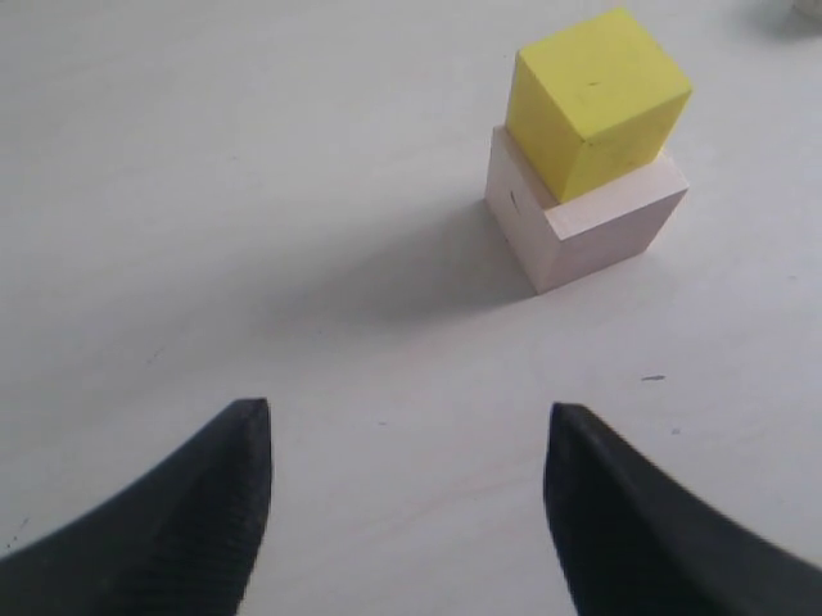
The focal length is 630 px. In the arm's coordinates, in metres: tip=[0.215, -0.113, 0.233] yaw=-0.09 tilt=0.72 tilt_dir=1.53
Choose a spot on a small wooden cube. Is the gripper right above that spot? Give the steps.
Small wooden cube: pixel (563, 243)
Where the gripper would land: (428, 496)
Error right in the picture ≈ 0.073 m
Error up in the picture ≈ 0.125 m
Picture right, in the arm's axes = (cos(yaw), sin(yaw)) = (cos(-0.09), sin(-0.09)) = (0.996, -0.090)
Picture up, in the arm's axes = (-sin(yaw), cos(yaw)) = (0.090, 0.996)
Move = error right × picture right + error up × picture up = 0.073 × (0.996, -0.090) + 0.125 × (0.090, 0.996) = (0.084, 0.118) m
Goal = tip + move = (0.215, -0.113) + (0.084, 0.118) = (0.299, 0.005) m
Distance to move = √(0.084² + 0.118²) = 0.145 m
Lined up (within 0.02 m)? 0.145 ≥ 0.02, so no
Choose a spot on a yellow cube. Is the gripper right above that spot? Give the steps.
Yellow cube: pixel (597, 102)
Where the gripper would land: (428, 496)
Error right in the picture ≈ 0.079 m
Error up in the picture ≈ 0.168 m
Picture right, in the arm's axes = (cos(yaw), sin(yaw)) = (cos(-0.09), sin(-0.09)) = (0.996, -0.090)
Picture up, in the arm's axes = (-sin(yaw), cos(yaw)) = (0.090, 0.996)
Move = error right × picture right + error up × picture up = 0.079 × (0.996, -0.090) + 0.168 × (0.090, 0.996) = (0.094, 0.160) m
Goal = tip + move = (0.215, -0.113) + (0.094, 0.160) = (0.309, 0.047) m
Distance to move = √(0.094² + 0.160²) = 0.186 m
Lined up (within 0.02 m)? 0.186 ≥ 0.02, so no
